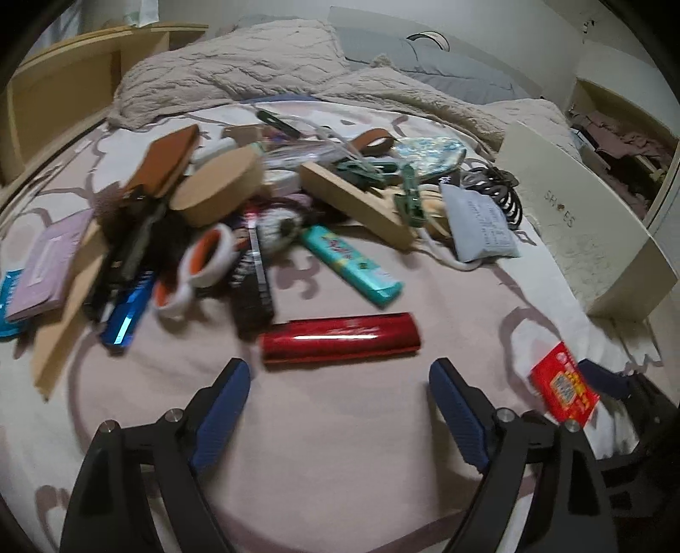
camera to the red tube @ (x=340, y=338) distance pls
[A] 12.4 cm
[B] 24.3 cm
A
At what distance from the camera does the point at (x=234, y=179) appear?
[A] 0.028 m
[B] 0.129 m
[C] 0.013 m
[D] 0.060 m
B
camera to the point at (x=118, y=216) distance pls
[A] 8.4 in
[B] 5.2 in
B
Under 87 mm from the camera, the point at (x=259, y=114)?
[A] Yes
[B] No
B
